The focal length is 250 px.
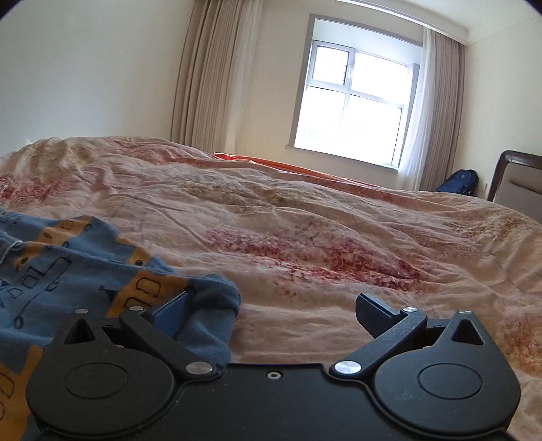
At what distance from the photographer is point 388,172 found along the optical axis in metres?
2.598

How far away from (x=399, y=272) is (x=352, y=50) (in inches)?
139.93

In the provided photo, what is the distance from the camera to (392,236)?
332 mm

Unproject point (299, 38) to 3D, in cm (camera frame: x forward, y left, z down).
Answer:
(216.4, -27.1, -214.2)

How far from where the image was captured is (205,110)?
2.408 metres

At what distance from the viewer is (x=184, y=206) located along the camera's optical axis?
1.031ft

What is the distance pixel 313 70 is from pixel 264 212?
323.8 cm

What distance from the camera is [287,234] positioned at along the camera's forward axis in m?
0.295

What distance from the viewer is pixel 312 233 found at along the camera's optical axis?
0.305m

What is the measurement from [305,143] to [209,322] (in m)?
2.960

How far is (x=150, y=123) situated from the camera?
2.139m

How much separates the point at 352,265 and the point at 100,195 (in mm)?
365

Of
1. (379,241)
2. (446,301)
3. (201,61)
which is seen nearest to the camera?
(446,301)

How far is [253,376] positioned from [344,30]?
3352 mm

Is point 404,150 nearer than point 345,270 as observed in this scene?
No

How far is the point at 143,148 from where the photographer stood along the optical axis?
584 mm

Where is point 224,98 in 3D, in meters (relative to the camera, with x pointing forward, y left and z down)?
(2.350, 0.528, -1.426)

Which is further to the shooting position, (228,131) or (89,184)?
(228,131)

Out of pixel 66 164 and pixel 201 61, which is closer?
pixel 66 164

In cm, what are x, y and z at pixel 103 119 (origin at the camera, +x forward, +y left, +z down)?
(148.8, 132.4, -89.4)

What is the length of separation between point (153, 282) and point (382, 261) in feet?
0.781

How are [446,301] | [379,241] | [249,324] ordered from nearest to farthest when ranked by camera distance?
[249,324] → [446,301] → [379,241]

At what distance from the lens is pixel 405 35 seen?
193.4 cm
